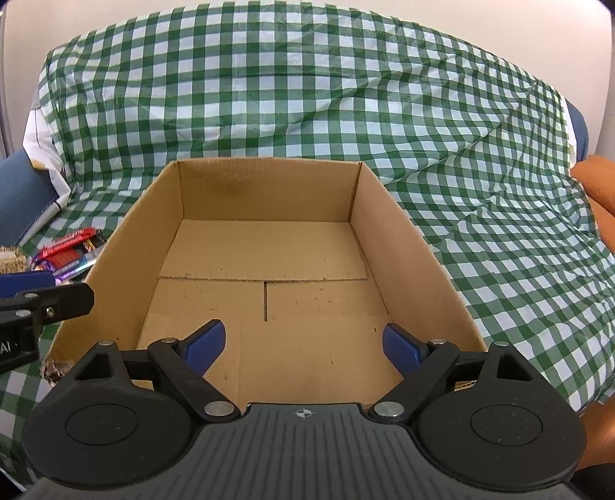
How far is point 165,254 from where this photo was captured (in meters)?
0.349

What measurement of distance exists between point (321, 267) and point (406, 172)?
0.319m

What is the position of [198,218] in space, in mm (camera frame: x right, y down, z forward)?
(-164, -61, 425)

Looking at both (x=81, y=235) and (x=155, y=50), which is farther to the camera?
(x=155, y=50)

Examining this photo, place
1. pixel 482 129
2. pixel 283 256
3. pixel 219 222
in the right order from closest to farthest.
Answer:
pixel 283 256, pixel 219 222, pixel 482 129

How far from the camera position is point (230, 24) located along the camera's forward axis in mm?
467

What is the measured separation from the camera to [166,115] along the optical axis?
507 millimetres

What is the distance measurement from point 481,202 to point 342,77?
45.8 centimetres

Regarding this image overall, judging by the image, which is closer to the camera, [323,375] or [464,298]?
[323,375]

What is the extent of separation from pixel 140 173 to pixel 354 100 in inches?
20.49

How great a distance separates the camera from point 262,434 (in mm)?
49

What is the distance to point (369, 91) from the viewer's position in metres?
0.572

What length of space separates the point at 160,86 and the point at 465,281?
717mm

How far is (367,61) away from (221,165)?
0.453 m

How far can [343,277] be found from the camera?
0.353 meters

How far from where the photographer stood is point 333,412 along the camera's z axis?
5.7cm

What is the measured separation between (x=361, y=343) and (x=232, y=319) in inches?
5.36

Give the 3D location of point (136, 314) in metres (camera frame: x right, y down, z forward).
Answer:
(-0.171, 0.058, 0.254)

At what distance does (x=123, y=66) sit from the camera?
1.491 feet

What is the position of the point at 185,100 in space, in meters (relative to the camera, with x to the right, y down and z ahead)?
(-0.259, -0.343, 0.522)

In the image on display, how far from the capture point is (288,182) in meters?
0.400

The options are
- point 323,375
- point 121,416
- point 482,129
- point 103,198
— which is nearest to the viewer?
point 121,416

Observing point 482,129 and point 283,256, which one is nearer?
point 283,256
